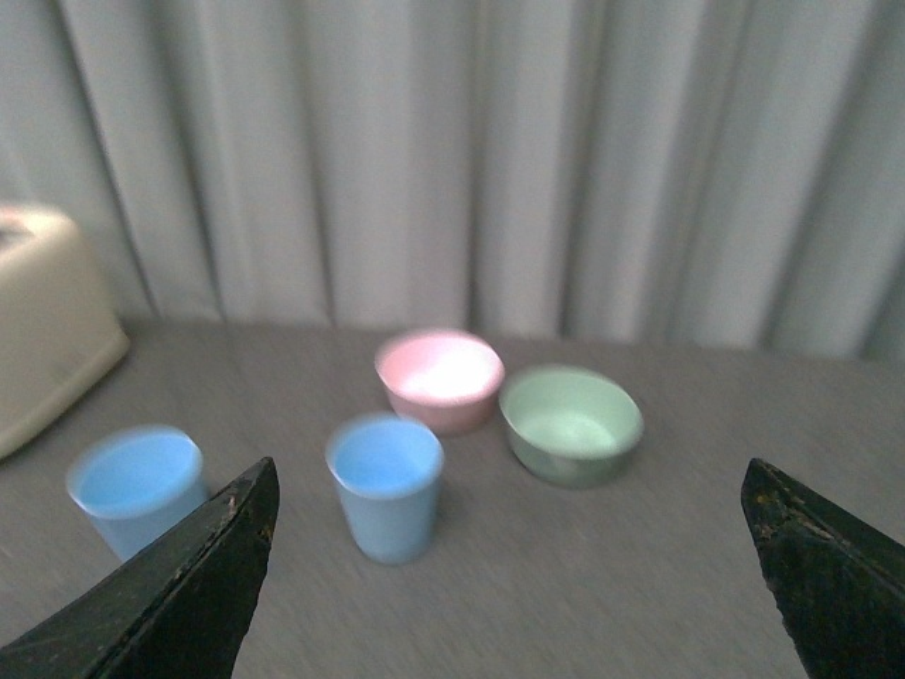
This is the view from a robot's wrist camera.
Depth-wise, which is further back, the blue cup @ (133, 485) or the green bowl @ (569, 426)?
the green bowl
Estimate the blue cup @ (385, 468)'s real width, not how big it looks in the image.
6.9 cm
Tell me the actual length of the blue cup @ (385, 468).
10.7 cm
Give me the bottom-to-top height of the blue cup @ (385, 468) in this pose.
8.0 cm
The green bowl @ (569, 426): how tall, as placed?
4.5 cm
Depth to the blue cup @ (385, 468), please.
43.3 cm
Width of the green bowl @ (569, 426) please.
12.1 cm
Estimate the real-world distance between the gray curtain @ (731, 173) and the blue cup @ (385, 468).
49.0 cm
